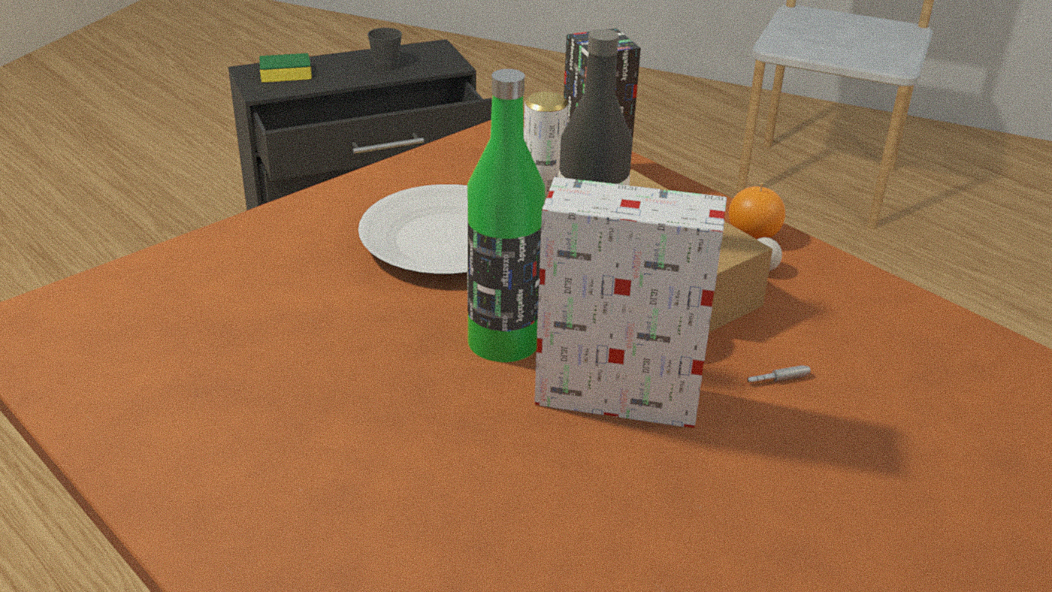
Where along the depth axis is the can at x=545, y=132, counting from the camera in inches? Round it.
approx. 54in
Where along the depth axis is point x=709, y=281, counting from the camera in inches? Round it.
approx. 39in
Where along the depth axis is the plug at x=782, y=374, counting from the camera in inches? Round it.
approx. 45in
